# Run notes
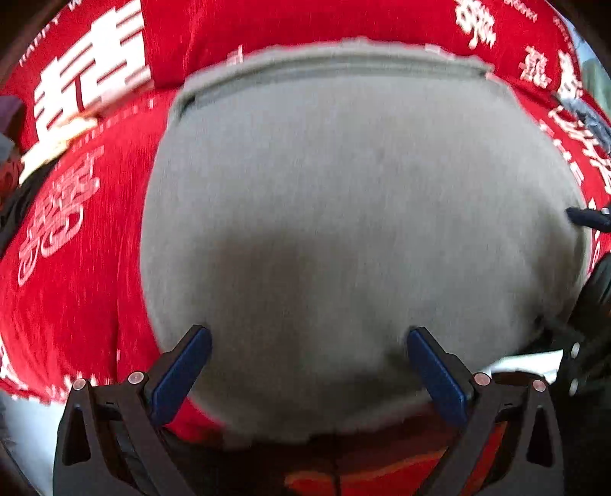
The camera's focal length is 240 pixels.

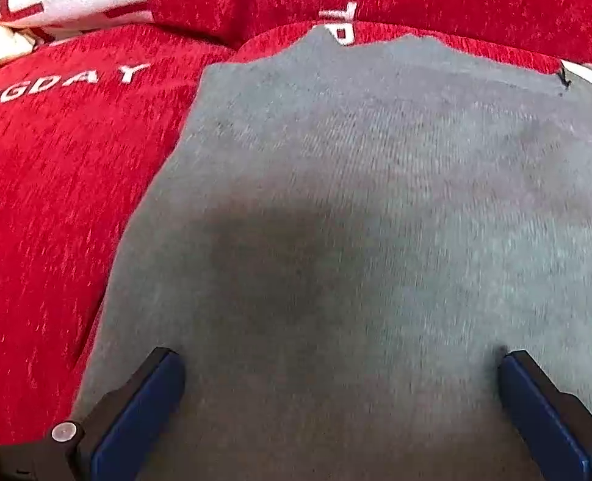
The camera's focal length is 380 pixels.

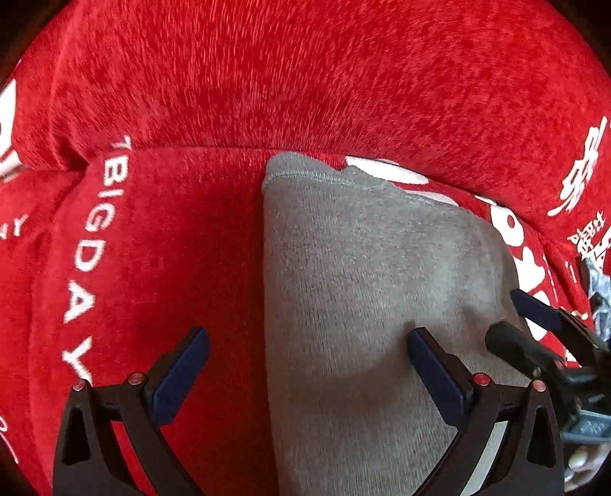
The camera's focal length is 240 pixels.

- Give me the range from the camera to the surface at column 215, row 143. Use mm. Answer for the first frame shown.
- 143 millimetres
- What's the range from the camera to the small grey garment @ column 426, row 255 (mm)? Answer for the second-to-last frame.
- 125 millimetres
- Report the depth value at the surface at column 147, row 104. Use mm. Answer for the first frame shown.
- 271 millimetres
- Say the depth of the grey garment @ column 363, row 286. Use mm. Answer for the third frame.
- 111 millimetres
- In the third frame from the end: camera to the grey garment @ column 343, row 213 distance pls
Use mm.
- 114 millimetres
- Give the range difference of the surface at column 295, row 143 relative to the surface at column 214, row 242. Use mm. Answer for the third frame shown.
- 42 millimetres
